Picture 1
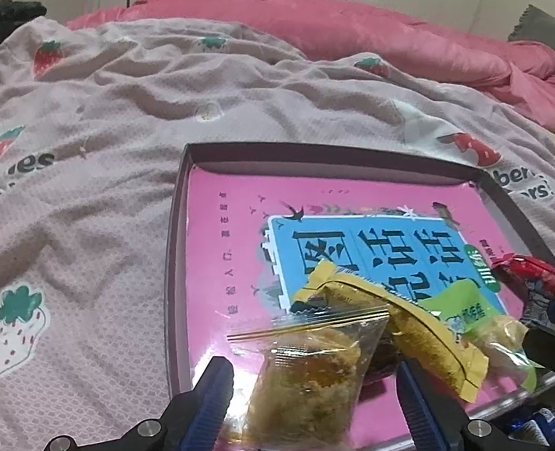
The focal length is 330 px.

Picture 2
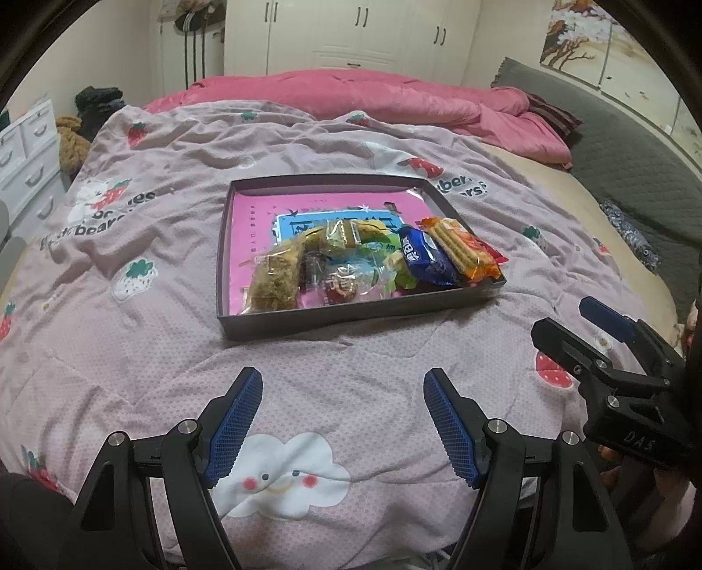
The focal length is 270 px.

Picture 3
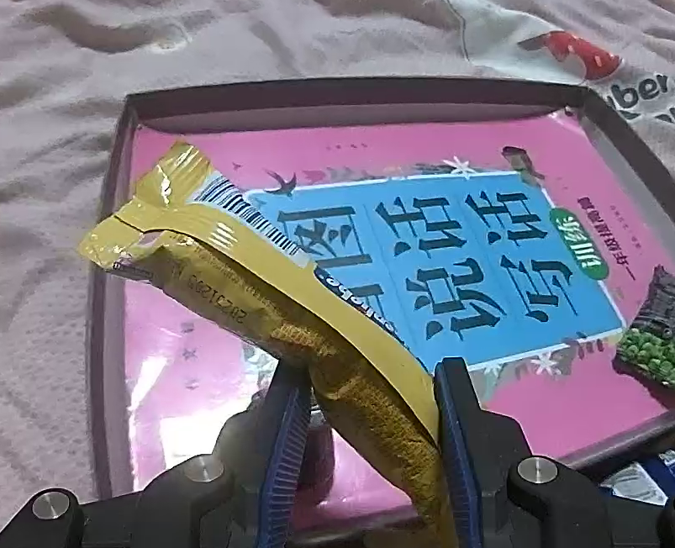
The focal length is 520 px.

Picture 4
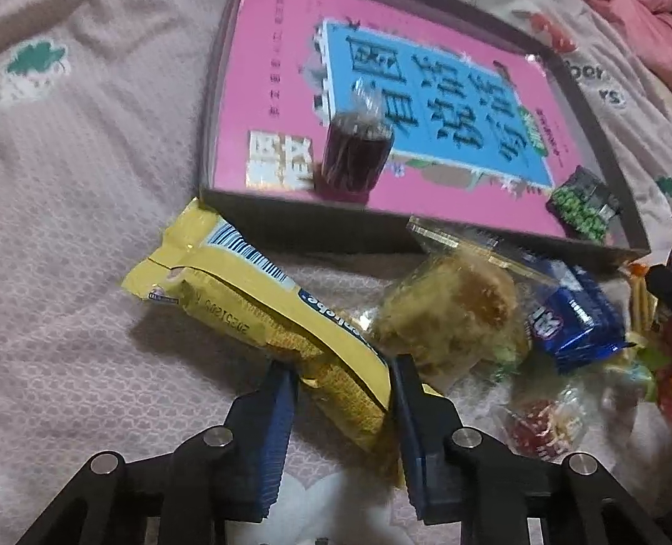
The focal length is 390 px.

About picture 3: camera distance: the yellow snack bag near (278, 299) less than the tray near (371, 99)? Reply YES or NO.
YES
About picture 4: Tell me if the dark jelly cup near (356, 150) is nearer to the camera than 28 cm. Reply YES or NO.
YES
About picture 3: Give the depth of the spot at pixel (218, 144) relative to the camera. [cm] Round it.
27 cm
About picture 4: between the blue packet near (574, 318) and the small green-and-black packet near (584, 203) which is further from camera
the small green-and-black packet
